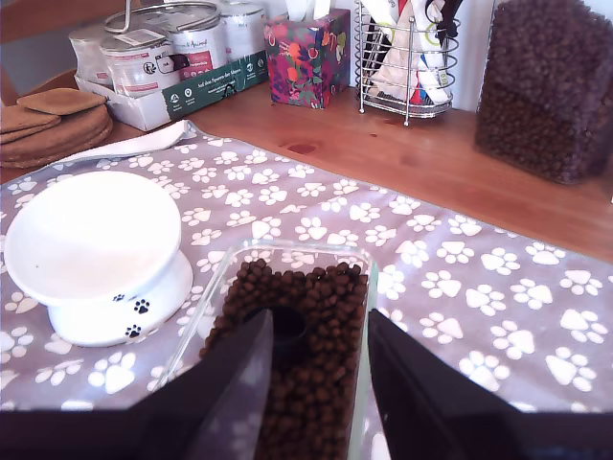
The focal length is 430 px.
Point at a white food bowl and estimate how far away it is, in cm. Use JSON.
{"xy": [92, 244], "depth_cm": 38.5}
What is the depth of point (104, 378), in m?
0.320
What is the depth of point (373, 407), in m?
0.293
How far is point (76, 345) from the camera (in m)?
0.352
